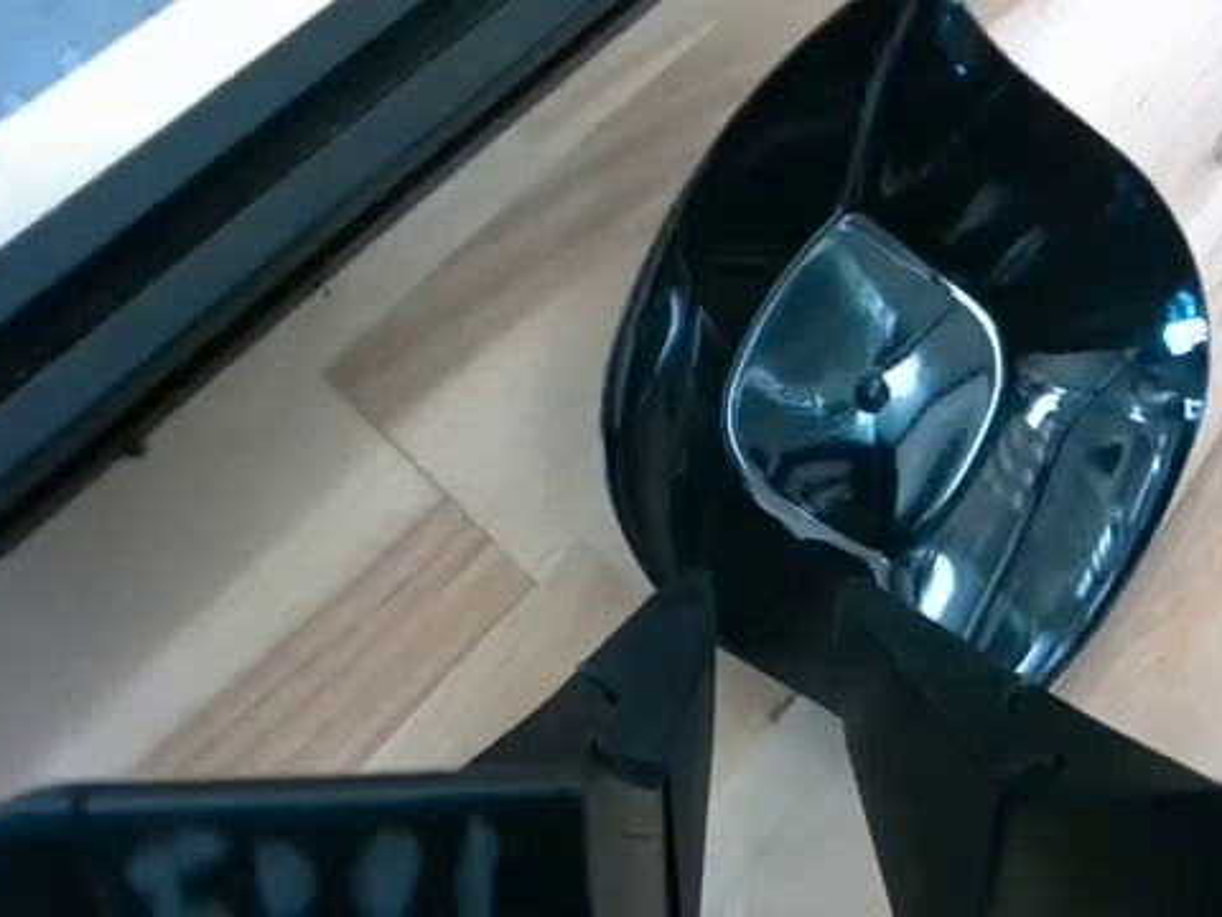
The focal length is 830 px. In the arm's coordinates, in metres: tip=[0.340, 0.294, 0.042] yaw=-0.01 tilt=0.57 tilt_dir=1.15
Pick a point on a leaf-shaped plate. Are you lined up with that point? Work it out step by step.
Leaf-shaped plate: at (910, 383)
Going straight down, the gripper lands at: (764, 609)
Error right in the image ≈ 0.023 m
Error up in the image ≈ 0.034 m
Image right, in the arm's axes = (cos(yaw), sin(yaw)) = (cos(-0.01), sin(-0.01)) = (1.000, -0.010)
Image up, in the arm's axes = (-sin(yaw), cos(yaw)) = (0.010, 1.000)
Move = error right × image right + error up × image up = 0.023 × (1.000, -0.010) + 0.034 × (0.010, 1.000) = (0.023, 0.034) m
New position = tip + move = (0.340, 0.294) + (0.023, 0.034) = (0.363, 0.328) m
Distance to move = √(0.023² + 0.034²) = 0.041 m
Lined up (within 0.02 m)? 0.041 ≥ 0.02, so no
